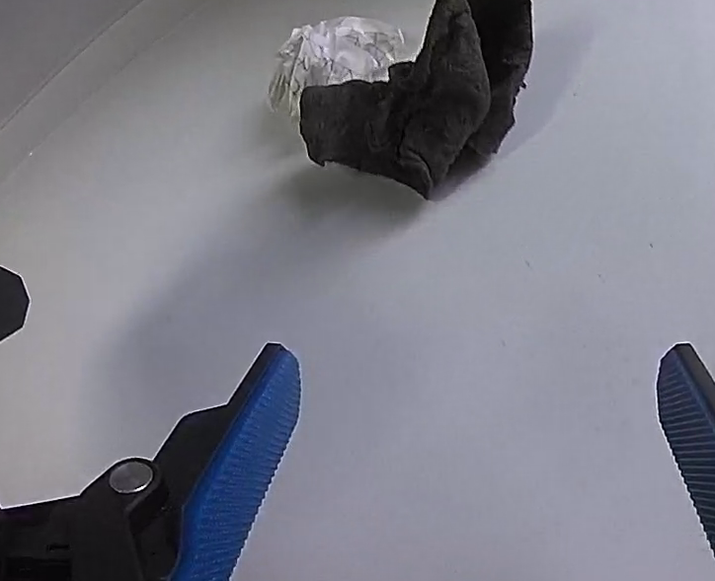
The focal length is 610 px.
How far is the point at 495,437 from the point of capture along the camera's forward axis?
20.2 centimetres

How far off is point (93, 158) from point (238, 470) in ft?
1.372

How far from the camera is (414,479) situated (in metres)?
0.209

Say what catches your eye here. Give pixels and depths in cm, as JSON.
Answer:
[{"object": "cloth", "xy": [446, 95], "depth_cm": 23.0}, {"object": "wrapper", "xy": [338, 55], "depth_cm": 28.2}]

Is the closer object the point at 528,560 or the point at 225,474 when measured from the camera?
the point at 225,474

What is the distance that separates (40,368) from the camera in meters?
0.344

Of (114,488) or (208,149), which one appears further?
(208,149)

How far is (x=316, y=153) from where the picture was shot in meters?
0.270

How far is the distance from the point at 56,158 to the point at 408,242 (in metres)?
0.372

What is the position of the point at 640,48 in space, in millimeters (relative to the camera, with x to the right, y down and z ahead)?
(134, -116, 252)

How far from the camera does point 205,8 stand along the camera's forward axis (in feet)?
1.599

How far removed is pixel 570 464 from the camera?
185mm

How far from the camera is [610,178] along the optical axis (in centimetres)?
22.7

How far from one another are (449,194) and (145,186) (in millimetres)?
217

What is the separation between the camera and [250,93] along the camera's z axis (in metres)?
0.376

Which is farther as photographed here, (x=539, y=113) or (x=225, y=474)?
(x=539, y=113)

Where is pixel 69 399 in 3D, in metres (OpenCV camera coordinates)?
(-0.166, 0.065, 0.317)

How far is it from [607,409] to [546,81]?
16.4 cm
